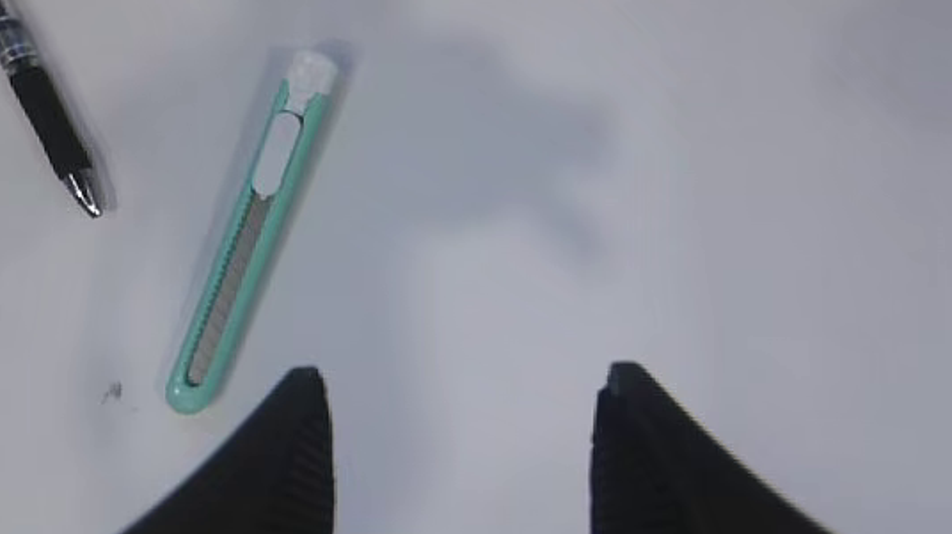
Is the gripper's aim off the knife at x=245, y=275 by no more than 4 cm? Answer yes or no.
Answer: No
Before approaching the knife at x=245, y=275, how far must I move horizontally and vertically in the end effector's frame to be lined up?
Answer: 6.8 cm left / 6.7 cm down
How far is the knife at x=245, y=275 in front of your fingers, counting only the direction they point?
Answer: 15.7 cm
